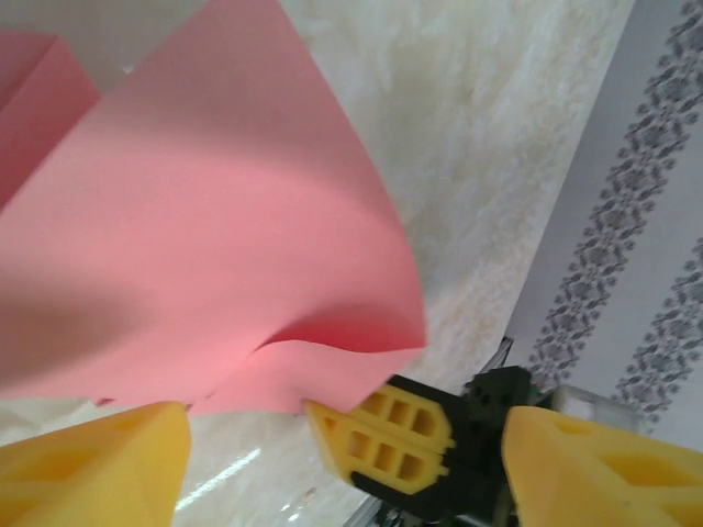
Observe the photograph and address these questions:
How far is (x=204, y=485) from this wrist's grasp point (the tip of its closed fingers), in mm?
129

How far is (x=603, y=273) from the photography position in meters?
0.661

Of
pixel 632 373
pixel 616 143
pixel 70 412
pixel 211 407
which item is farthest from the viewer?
pixel 632 373

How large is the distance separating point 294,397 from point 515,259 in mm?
409

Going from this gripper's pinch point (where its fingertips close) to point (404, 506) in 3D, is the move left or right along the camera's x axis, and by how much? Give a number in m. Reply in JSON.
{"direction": "right", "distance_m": 0.022}

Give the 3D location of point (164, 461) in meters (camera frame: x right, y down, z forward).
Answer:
(-0.034, 0.037, 0.082)

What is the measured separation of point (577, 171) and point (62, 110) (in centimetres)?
69.5

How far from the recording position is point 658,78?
1.846ft

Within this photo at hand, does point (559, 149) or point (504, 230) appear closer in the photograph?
point (504, 230)

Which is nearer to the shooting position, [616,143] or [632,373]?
[616,143]

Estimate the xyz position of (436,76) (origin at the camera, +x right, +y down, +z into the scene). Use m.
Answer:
(0.044, -0.090, 0.203)

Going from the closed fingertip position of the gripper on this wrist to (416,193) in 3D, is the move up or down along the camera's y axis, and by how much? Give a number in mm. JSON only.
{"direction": "up", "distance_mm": 74}

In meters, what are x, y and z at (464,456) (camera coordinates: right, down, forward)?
(0.046, 0.073, 0.167)

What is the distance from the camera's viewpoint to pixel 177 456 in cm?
8.8

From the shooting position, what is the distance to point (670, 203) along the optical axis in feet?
1.940

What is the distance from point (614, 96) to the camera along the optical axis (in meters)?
0.590

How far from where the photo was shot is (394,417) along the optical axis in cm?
17.4

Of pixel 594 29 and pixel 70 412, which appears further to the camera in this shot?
pixel 594 29

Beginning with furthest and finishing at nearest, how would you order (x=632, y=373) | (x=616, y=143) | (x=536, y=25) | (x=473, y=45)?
(x=632, y=373) → (x=616, y=143) → (x=536, y=25) → (x=473, y=45)

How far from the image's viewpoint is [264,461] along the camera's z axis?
22.0cm

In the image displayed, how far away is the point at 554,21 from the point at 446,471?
0.304 metres

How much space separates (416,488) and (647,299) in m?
0.637

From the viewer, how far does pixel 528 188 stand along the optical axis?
432 millimetres

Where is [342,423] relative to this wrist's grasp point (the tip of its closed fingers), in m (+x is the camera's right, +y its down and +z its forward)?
(-0.002, 0.028, 0.080)

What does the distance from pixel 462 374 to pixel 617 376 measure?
0.328m

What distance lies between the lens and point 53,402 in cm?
11.5

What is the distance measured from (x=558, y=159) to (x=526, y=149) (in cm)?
14.7
